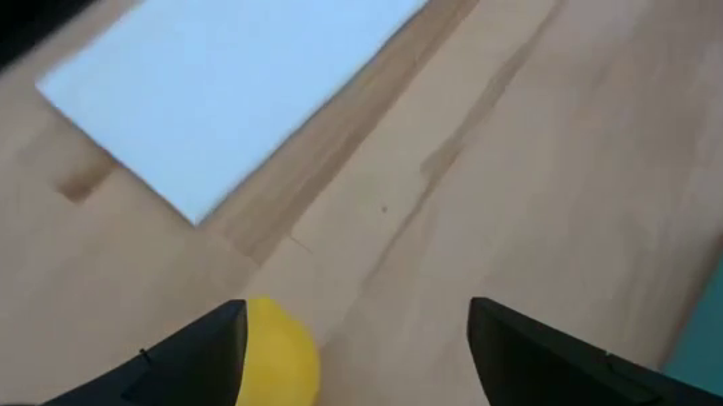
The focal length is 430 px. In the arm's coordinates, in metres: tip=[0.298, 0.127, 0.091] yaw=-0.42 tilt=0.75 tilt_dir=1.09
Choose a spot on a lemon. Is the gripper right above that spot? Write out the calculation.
Lemon: at (274, 377)
Where the gripper would land: (326, 364)
Error right in the image ≈ -0.022 m
Error up in the image ≈ -0.009 m
Image right, in the arm's axes = (cos(yaw), sin(yaw)) = (cos(-0.42), sin(-0.42)) = (0.913, -0.408)
Image up, in the arm's axes = (-sin(yaw), cos(yaw)) = (0.408, 0.913)
Move = error right · image right + error up · image up = -0.022 · (0.913, -0.408) + (-0.009) · (0.408, 0.913) = (-0.024, 0.001) m
Goal = tip + move = (0.298, 0.127) + (-0.024, 0.001) = (0.274, 0.128) m
Distance to move = √((-0.024)² + 0.001²) = 0.024 m
Lined up (within 0.02 m)? 0.024 ≥ 0.02, so no
